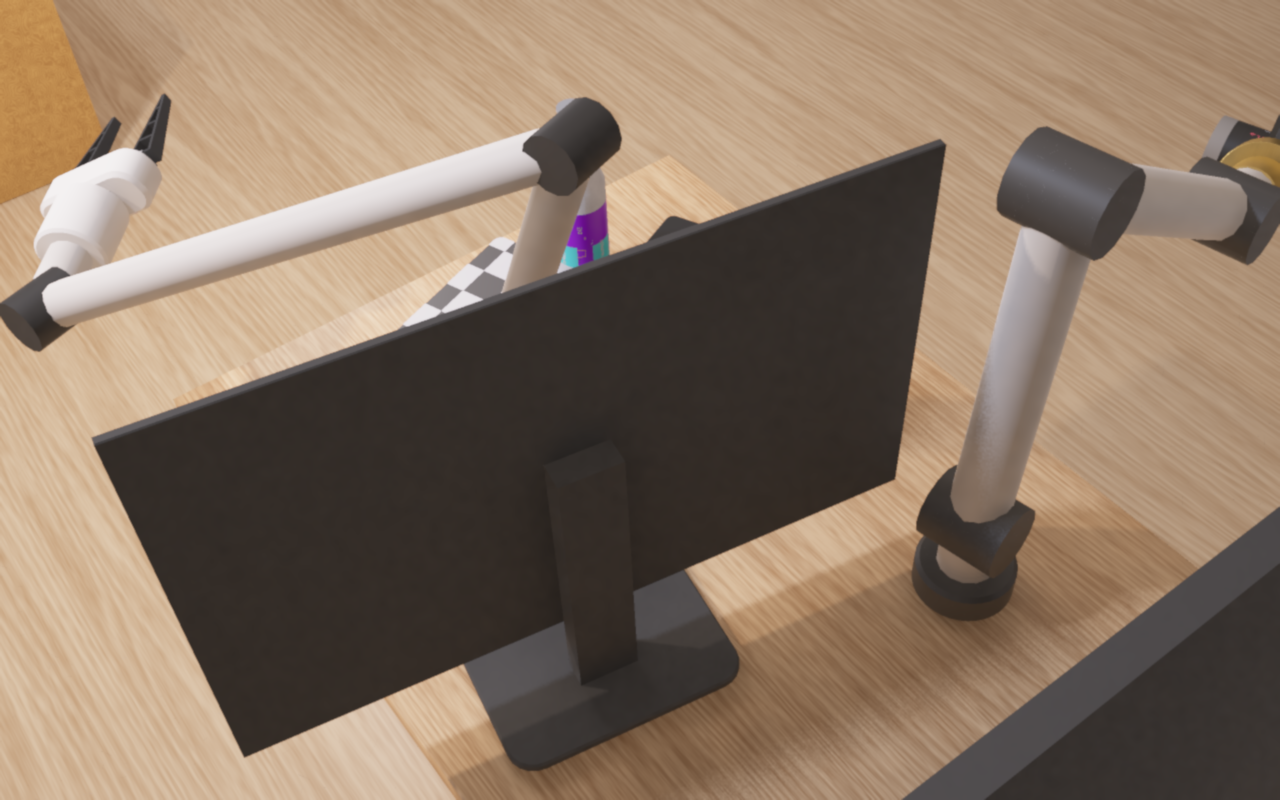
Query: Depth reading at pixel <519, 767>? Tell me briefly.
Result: Maybe 1.19m.
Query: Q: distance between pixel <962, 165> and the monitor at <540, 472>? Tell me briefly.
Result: Estimated: 1.96m.
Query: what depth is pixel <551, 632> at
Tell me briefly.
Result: 1.27m.
